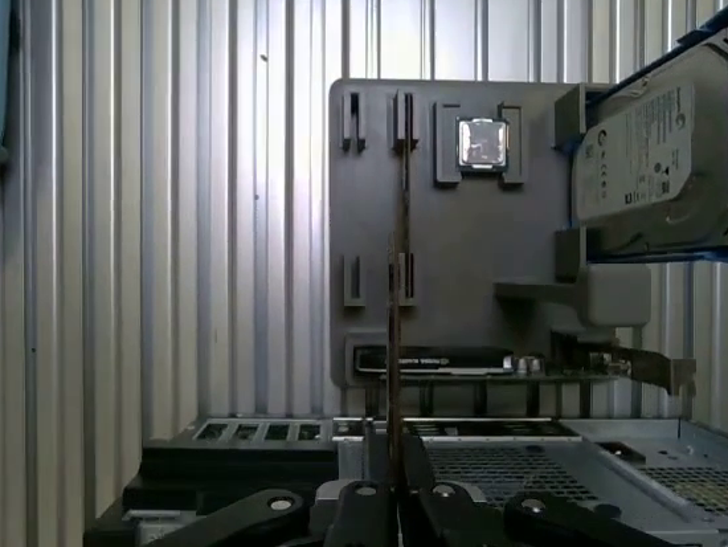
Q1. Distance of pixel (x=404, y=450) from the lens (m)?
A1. 0.144 metres

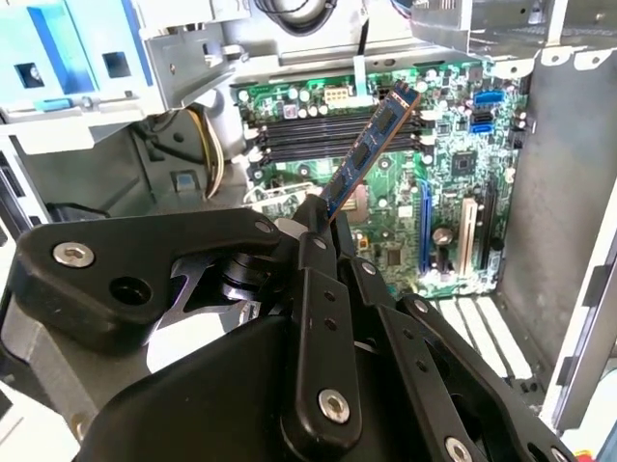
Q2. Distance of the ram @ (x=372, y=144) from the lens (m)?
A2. 0.144 metres

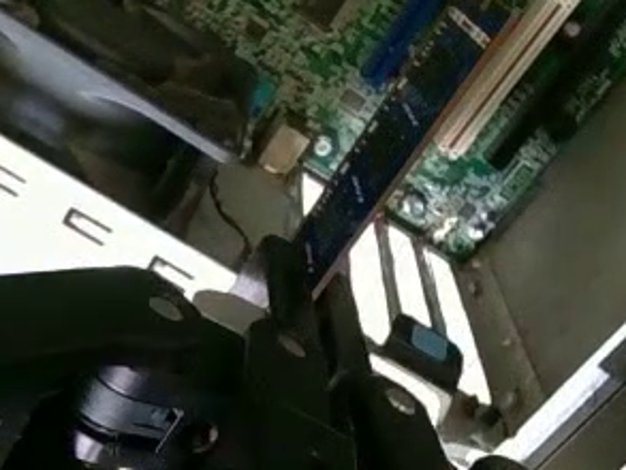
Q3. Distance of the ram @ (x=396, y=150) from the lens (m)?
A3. 0.148 metres

